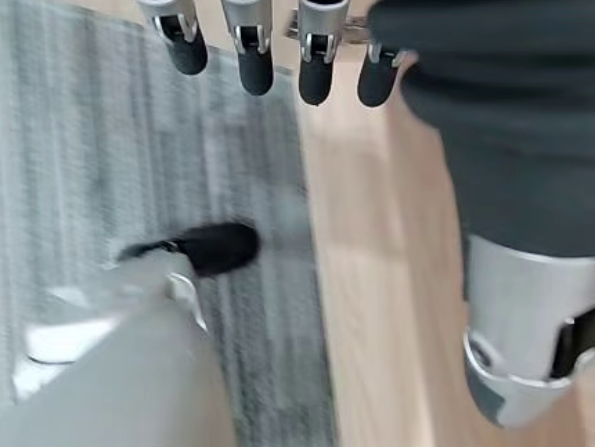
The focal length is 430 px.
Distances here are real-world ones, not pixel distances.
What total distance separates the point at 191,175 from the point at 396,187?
0.29 meters

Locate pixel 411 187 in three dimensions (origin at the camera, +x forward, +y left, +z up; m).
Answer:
(0.615, -0.160, 0.051)

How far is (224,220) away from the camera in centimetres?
61.7

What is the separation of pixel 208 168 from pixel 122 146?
119 mm

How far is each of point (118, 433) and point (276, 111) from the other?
545mm

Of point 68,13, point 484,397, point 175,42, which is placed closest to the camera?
point 484,397

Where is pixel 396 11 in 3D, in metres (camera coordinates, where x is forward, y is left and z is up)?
(0.060, -0.014, 0.030)

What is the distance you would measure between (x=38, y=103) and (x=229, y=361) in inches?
17.06

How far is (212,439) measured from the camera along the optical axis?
19.9cm

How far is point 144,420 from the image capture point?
173 millimetres

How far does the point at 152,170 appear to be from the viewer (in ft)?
1.96

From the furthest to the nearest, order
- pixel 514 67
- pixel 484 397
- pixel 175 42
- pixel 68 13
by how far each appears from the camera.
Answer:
pixel 68 13 → pixel 175 42 → pixel 484 397 → pixel 514 67

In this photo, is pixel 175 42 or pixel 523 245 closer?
pixel 523 245

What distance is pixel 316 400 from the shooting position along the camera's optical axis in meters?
0.64

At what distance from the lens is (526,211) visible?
0.07 m

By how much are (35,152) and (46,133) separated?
0.03 m

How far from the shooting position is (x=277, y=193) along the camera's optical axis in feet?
2.10

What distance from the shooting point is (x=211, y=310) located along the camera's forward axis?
1.987 feet

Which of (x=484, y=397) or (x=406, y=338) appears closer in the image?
(x=484, y=397)

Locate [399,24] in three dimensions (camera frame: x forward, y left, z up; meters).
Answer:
(0.061, -0.014, 0.028)

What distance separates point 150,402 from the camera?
0.614ft

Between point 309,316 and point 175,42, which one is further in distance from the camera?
point 309,316

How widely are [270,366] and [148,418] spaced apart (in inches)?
18.28
